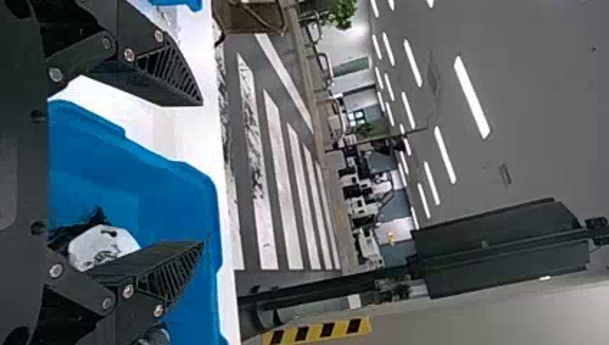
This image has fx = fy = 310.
| estimated depth of the spot at (542, 210) | 147 centimetres. |
| depth to the spot at (265, 174) | 321 centimetres. |
| foreground pick, the spot at (214, 293) vs the spot at (558, 58) | The spot at (214, 293). |
| depth diff the spot at (457, 86) - the spot at (537, 160) | 169 centimetres. |
| range to the spot at (217, 236) | 41 centimetres. |
| dist the spot at (457, 86) to the spot at (558, 58) | 241 centimetres. |
